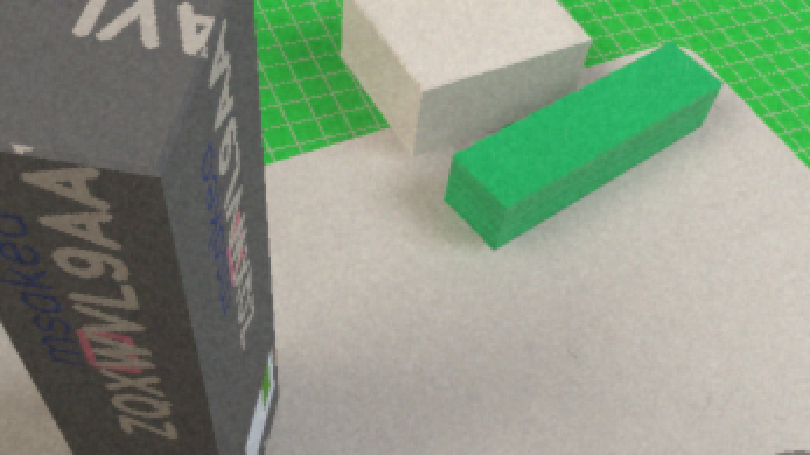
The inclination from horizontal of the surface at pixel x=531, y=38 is 0 degrees.
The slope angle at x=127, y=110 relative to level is 0 degrees.
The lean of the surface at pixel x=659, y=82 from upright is 90 degrees.
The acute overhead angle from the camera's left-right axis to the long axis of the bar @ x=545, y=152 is 38 degrees.
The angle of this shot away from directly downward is 39 degrees.
